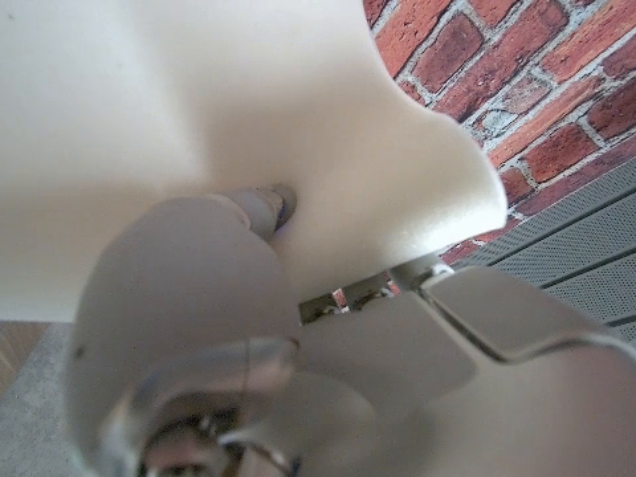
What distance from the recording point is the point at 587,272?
1.200 metres

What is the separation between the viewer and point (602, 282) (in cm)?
117.3

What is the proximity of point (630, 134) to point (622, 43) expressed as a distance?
13.4cm

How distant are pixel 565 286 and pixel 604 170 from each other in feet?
2.923

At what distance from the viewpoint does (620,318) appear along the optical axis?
1.142m

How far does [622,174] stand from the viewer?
1138 mm

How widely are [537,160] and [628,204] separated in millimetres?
871

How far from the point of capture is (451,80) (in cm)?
45.8

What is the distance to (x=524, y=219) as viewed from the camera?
2.063 feet

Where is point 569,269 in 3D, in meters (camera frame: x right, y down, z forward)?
(0.944, 0.112, 1.239)

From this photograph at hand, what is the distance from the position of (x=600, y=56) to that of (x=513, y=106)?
0.327 ft

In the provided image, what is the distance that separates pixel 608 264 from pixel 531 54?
107.0cm

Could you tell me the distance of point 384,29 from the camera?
16.17 inches

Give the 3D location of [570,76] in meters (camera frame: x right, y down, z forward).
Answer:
(0.347, -0.207, 0.460)

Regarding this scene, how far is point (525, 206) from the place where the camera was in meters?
0.606

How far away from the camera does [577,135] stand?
0.525 m

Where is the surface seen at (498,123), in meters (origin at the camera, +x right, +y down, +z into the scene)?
(0.283, -0.167, 0.510)
